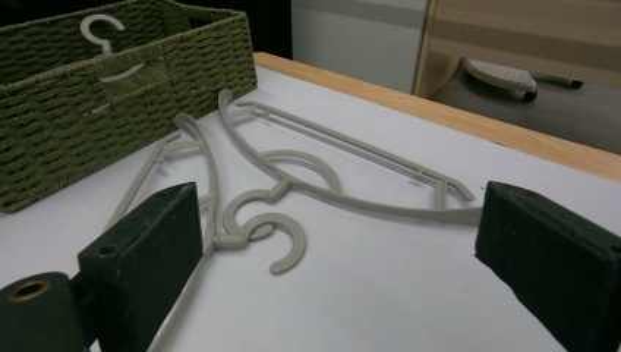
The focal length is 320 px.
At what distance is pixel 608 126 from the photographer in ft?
4.63

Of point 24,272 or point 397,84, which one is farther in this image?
point 397,84

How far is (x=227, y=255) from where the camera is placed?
29.0 centimetres

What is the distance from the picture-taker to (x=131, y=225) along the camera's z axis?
0.228 ft

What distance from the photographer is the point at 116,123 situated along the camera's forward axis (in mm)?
387

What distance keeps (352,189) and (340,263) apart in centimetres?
9.4

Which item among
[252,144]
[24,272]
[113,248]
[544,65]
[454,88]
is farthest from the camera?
[454,88]

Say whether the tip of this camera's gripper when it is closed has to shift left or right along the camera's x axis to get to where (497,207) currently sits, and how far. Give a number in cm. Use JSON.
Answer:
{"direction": "right", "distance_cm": 4.2}

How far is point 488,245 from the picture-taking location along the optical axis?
0.296ft

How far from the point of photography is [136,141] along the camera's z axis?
41.6cm

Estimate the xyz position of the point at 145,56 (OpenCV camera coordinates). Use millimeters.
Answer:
(-200, -145, 386)

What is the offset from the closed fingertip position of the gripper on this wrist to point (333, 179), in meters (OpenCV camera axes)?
(0.017, -0.002, 0.239)

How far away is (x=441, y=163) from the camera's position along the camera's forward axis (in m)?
0.38

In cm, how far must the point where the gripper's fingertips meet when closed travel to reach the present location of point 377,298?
17.5

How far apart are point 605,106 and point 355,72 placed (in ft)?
4.01

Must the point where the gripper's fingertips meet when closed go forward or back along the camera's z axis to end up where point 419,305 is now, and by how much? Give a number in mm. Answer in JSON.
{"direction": "forward", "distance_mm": 135}

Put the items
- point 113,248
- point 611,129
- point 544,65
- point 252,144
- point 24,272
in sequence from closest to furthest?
point 113,248 < point 24,272 < point 252,144 < point 544,65 < point 611,129

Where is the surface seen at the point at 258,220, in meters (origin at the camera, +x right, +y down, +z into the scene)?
(-0.050, 0.044, 0.310)

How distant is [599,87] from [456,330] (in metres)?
2.11

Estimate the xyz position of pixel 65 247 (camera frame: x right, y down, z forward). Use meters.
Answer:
(-0.237, 0.069, 0.306)

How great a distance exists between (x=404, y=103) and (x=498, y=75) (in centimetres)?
141.0

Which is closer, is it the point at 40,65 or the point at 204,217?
the point at 204,217

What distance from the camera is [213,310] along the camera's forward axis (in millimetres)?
252

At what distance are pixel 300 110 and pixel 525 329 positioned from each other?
37.0 cm

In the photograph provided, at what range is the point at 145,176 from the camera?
370 mm

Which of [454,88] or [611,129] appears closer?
[611,129]
